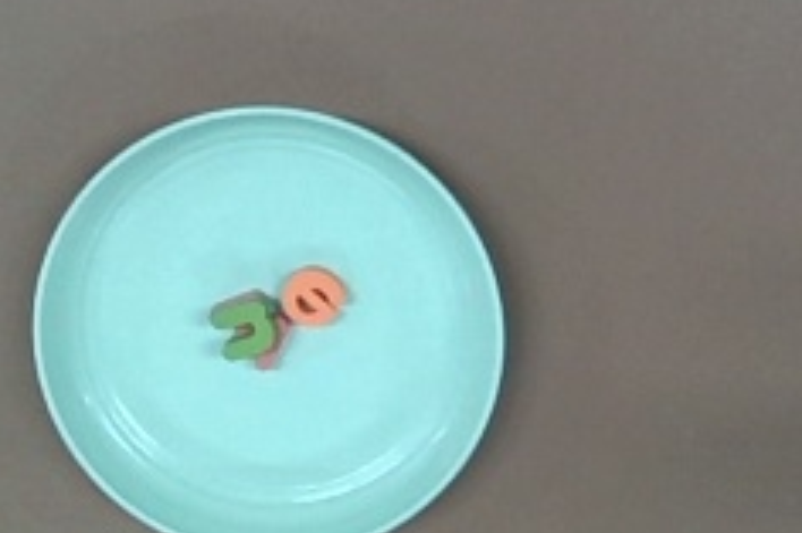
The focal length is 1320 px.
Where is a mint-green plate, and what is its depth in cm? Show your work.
Pixel: (300, 460)
Opposite edges: (35, 334), (501, 334)
Span in the image = 501 - 35 = 466 px
Actual span: about 19.8 cm
Distance = focal length * actual span / span in the image = 1320 * 19.8 / 466 = 56.1 cm
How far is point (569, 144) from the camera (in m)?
0.559
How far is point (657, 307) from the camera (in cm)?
56.9
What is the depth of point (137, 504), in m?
0.576
